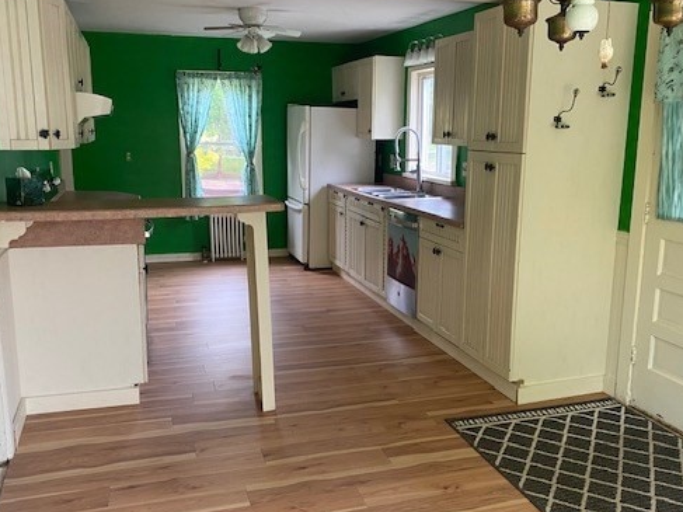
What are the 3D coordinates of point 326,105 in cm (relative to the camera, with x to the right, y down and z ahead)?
(-16, -163, 746)

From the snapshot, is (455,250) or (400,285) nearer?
(455,250)

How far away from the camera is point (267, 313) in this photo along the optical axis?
11.8 feet

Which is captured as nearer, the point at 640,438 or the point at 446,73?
the point at 640,438

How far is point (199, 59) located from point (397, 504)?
19.0 feet

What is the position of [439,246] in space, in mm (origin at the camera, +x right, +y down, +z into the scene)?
(656, -65, 4523)

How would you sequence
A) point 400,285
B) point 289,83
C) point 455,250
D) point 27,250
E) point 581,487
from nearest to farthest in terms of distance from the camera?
1. point 581,487
2. point 27,250
3. point 455,250
4. point 400,285
5. point 289,83

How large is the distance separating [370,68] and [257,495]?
453 cm

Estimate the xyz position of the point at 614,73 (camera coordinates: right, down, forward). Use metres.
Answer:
(1.43, -0.95, 3.52)

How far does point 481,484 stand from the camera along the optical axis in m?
2.89

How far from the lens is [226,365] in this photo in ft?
14.3

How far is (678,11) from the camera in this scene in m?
1.63

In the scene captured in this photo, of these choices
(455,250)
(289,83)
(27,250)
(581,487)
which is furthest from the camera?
(289,83)

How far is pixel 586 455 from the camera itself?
313 centimetres

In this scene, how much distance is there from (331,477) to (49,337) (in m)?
1.68

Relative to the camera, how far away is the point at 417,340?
4875mm

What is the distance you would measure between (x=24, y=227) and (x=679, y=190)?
311 centimetres

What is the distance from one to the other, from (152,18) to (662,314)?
193 inches

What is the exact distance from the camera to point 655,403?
3.49m

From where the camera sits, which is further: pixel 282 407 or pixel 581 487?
pixel 282 407

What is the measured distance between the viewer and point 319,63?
7686mm

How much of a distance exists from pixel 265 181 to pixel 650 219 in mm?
5009

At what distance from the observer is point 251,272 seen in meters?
3.60
